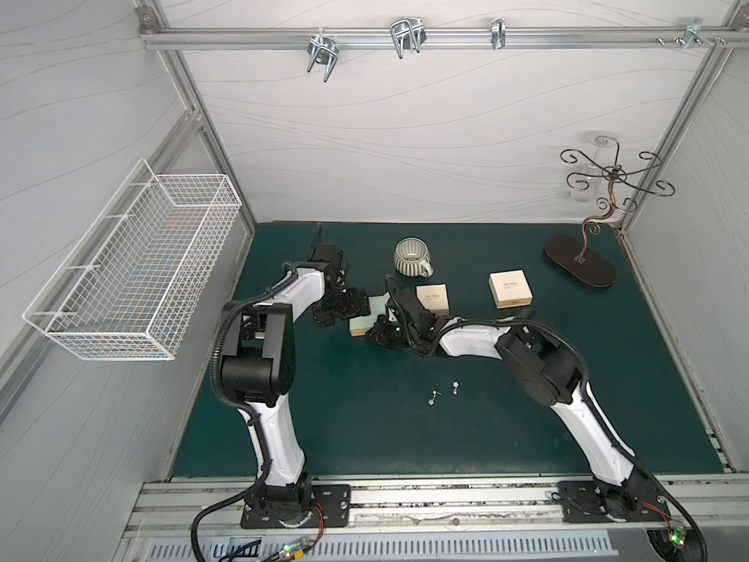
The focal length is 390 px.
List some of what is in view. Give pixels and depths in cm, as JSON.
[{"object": "large cream jewelry box", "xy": [509, 289], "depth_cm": 104.8}, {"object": "white slotted cable duct", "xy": [467, 546], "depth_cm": 71.4}, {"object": "black metal jewelry stand", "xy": [569, 254], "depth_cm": 113.6}, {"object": "grey ribbed ceramic cup", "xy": [415, 261], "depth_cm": 105.5}, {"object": "aluminium front rail", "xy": [384, 505], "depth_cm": 76.0}]
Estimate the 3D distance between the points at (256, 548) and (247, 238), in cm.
83.3
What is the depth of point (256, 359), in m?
0.525
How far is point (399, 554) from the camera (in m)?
0.705
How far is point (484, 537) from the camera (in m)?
0.721
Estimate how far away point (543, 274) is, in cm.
116.0
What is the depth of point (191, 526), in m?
0.670
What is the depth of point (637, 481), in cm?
65.7
